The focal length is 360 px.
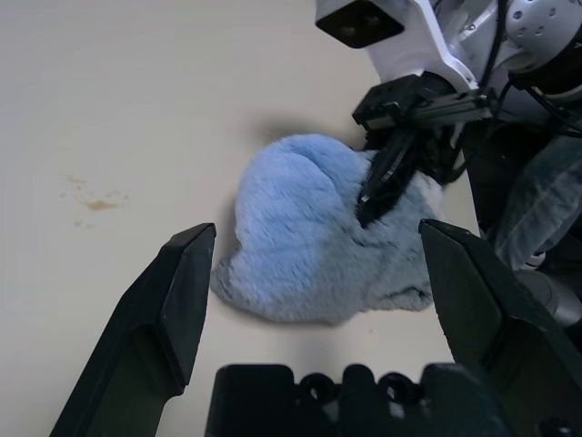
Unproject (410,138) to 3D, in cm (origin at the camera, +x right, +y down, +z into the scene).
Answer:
(7.1, -4.8, 21.3)

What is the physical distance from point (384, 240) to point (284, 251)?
58mm

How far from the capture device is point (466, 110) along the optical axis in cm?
19.3

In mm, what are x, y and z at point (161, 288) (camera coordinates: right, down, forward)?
(-31, 16, 85)

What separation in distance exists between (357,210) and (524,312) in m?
0.12

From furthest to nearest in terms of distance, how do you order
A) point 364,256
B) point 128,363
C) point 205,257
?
point 364,256
point 205,257
point 128,363

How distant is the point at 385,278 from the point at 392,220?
33mm

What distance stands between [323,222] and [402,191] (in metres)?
0.05

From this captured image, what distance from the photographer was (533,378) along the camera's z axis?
71 millimetres

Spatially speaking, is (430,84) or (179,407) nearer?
(179,407)

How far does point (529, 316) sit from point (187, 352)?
0.08 m

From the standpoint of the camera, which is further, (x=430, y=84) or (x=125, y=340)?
(x=430, y=84)

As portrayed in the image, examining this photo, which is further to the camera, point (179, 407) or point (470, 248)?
point (179, 407)

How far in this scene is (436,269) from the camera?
11.0 cm

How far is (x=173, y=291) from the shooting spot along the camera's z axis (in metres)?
0.09

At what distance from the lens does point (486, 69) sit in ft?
0.84

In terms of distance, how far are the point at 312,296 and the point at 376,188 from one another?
0.07m

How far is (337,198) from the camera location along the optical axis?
0.20m

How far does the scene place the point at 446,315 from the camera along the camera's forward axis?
0.10m

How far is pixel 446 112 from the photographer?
20.1 cm

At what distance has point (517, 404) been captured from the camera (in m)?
0.07

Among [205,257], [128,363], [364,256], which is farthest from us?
[364,256]

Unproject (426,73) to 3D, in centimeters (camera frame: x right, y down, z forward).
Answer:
(8.8, -9.5, 23.1)
